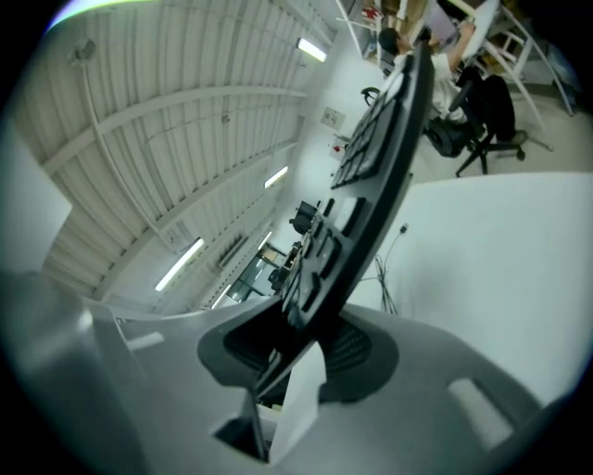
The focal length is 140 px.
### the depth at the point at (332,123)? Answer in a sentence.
In this image, the depth of the point at (332,123) is roughly 3.07m.

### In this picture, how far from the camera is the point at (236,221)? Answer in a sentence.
From the viewpoint of this photo, the point at (236,221) is 3.84m away.

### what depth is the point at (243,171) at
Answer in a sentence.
In this image, the depth of the point at (243,171) is roughly 2.60m.

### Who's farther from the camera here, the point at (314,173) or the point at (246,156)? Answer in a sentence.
From the camera's viewpoint, the farther of the point at (314,173) and the point at (246,156) is the point at (314,173).

